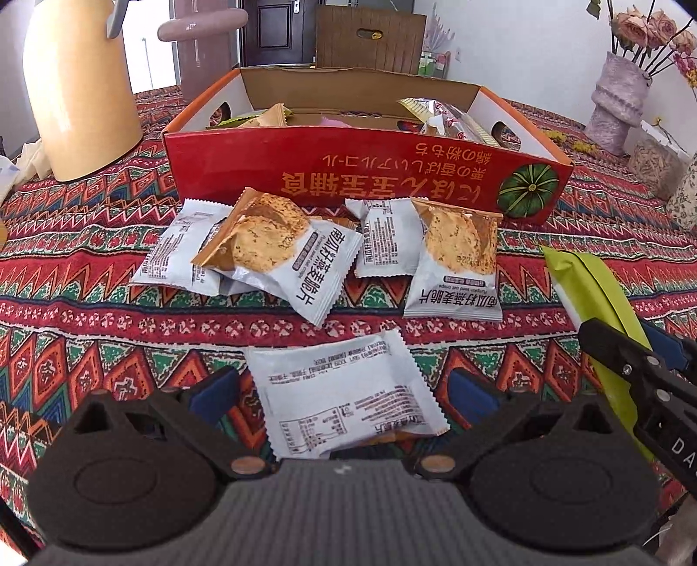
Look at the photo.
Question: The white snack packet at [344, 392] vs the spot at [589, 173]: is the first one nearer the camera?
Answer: yes

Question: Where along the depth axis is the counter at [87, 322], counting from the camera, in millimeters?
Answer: about 162mm

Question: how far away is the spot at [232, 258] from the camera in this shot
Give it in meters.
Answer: about 0.162m

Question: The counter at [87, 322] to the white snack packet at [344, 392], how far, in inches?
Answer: about 6.7in

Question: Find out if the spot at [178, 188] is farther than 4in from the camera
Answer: yes

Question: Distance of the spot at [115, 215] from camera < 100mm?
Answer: no

